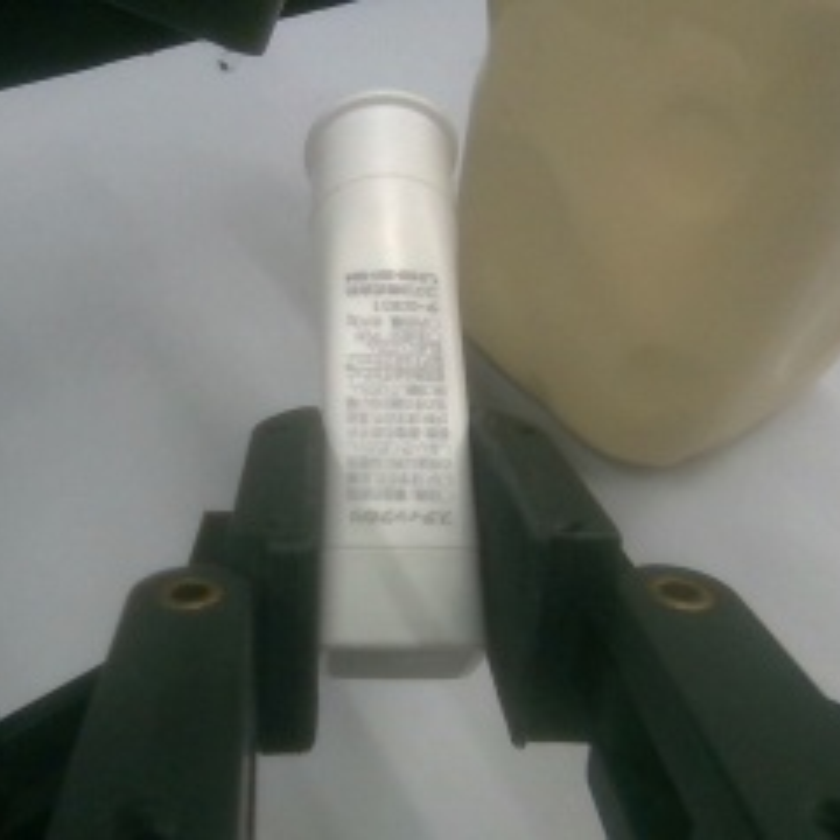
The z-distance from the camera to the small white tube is 3.0 inches.
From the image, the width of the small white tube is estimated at 0.6 inches.
